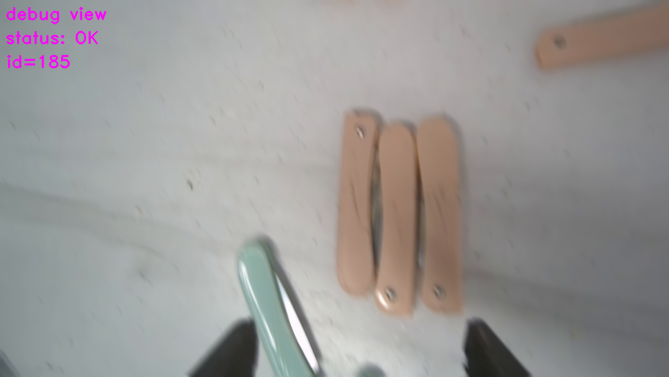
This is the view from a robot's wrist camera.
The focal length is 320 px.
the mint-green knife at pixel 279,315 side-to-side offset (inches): left 1.9
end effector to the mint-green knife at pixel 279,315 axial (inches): 2.5
